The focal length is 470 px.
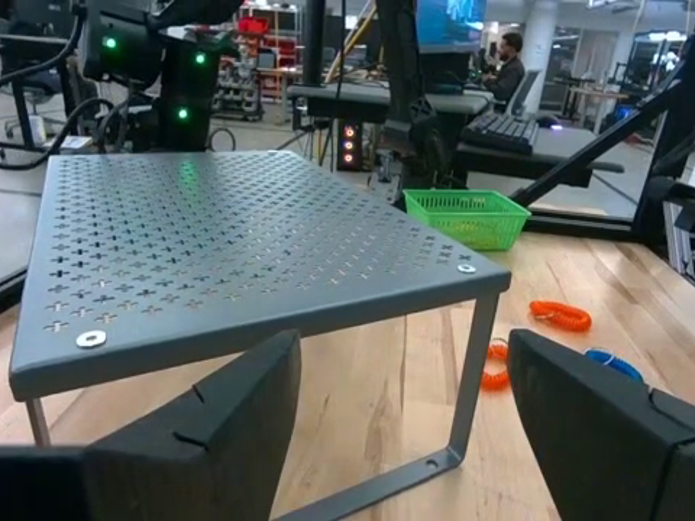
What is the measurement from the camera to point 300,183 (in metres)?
0.36

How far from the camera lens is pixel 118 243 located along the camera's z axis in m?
0.23

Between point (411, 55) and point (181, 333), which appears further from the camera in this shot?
point (411, 55)

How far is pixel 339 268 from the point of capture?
226mm

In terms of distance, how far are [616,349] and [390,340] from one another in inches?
8.53

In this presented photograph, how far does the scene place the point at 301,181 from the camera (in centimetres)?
36.4

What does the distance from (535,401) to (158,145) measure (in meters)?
0.50

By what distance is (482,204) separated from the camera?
717mm

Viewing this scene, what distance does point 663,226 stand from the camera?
68.1cm

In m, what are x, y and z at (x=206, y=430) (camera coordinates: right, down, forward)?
(-0.018, 0.022, 0.062)

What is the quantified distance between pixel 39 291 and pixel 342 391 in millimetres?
223

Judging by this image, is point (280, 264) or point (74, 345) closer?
point (74, 345)

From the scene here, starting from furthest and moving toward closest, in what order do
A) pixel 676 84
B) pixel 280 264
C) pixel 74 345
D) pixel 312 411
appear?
1. pixel 676 84
2. pixel 312 411
3. pixel 280 264
4. pixel 74 345

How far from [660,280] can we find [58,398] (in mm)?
663

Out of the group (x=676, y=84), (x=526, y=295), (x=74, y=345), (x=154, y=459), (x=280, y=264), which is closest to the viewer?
(x=154, y=459)

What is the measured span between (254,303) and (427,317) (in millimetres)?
296

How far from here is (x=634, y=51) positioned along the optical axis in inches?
137.25

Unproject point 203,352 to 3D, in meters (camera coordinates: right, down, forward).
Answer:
(-0.054, 0.034, 0.177)

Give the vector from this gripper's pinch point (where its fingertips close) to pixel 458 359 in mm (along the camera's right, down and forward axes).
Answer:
(82, 66, 293)

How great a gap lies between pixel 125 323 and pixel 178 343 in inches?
0.86

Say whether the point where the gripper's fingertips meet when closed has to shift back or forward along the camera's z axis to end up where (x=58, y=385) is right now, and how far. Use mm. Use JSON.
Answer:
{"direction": "forward", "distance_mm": 47}

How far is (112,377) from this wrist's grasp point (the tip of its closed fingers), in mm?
112

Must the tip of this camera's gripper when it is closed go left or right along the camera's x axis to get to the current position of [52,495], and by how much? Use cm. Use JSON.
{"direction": "left", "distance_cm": 3.7}

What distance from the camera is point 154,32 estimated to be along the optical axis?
1.498 feet

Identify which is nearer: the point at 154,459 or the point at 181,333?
the point at 154,459

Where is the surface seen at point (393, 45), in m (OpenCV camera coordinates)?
(0.063, -0.296, 0.644)

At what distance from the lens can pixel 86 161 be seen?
36.9 centimetres
